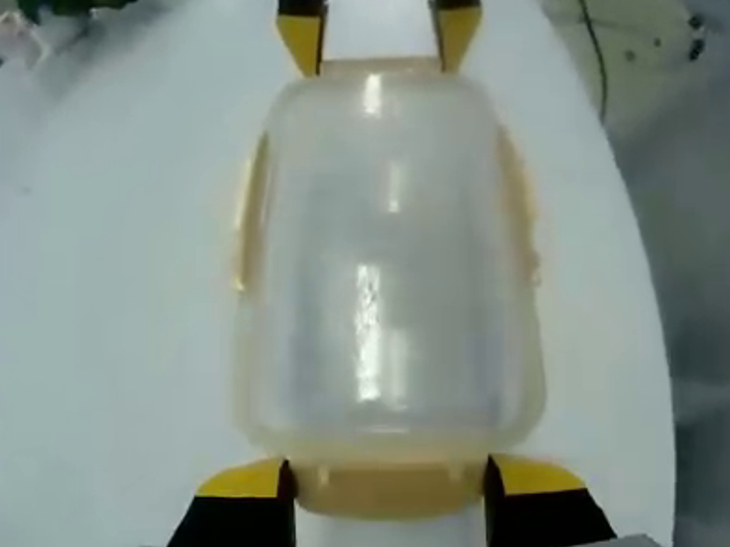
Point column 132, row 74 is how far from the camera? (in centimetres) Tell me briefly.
It's 37.5 cm away.
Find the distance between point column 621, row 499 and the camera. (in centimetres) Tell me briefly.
Maybe 17.3 cm.
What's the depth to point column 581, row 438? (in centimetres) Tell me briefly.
Its depth is about 19.2 cm.
